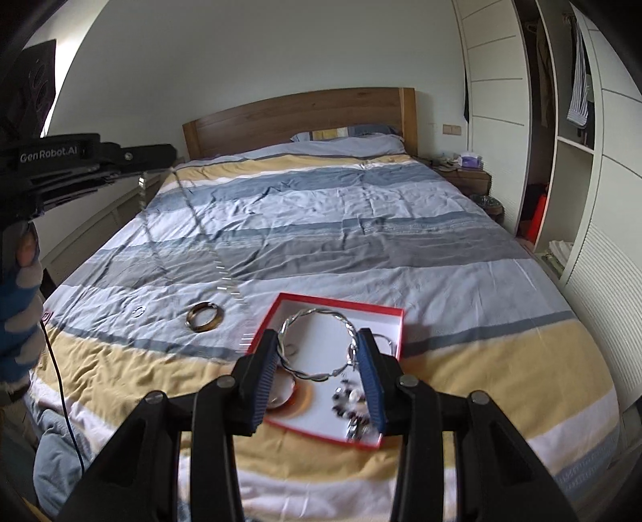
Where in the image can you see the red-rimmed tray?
(341, 307)

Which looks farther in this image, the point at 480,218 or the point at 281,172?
the point at 281,172

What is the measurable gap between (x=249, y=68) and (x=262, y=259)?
1.755 meters

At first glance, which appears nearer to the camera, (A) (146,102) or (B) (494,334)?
(B) (494,334)

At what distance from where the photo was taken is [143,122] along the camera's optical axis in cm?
151.4

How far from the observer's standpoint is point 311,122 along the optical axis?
5.195 feet

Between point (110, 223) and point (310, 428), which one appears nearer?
point (310, 428)

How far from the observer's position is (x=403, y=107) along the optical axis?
1.433m

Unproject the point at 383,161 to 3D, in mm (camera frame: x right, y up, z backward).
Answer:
(381, 630, -1288)

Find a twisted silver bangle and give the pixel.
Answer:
(317, 376)

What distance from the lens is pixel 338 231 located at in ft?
2.160

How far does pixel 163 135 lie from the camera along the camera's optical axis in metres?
1.670

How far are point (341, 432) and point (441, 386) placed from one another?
0.143 m

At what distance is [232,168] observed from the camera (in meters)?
1.416

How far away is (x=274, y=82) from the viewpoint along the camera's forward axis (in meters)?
1.443

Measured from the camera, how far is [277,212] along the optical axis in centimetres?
83.2

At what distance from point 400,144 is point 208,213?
1.236m

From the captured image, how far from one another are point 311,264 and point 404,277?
20.3 centimetres

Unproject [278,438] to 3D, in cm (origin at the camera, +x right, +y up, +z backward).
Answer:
(-4.9, -21.0, -25.4)

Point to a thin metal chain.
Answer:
(193, 209)
